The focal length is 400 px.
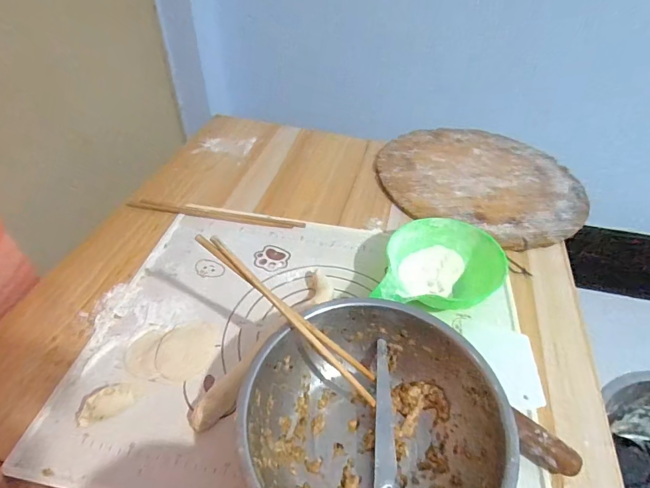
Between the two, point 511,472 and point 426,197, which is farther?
point 426,197

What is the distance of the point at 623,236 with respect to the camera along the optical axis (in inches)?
25.43

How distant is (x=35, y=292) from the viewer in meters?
0.512

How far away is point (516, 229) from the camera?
2.044 ft

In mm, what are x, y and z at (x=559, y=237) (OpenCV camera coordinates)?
(363, -10, 618)

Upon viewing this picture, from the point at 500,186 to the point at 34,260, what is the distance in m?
0.743

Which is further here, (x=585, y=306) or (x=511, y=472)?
(x=585, y=306)

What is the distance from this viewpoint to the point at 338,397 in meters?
0.427

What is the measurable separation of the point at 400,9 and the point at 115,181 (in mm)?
862

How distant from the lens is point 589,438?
1.330 ft

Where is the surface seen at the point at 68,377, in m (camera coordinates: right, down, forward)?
(-0.276, 0.144, 0.430)

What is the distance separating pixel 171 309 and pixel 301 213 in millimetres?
256

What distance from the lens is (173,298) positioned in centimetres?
51.1

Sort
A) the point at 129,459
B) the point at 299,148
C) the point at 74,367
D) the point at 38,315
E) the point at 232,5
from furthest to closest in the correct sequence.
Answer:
1. the point at 232,5
2. the point at 299,148
3. the point at 38,315
4. the point at 74,367
5. the point at 129,459

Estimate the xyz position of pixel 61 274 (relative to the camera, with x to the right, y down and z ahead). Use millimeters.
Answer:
(-356, 41, 539)

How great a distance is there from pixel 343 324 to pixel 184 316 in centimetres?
20.0

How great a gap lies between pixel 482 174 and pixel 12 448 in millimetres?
767

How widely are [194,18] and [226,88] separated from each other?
0.648 ft

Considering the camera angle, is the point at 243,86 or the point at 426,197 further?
the point at 243,86

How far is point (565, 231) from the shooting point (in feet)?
2.078

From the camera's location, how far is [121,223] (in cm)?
61.0

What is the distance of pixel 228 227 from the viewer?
23.97 inches

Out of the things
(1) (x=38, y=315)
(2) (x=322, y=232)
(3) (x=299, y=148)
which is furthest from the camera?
(3) (x=299, y=148)
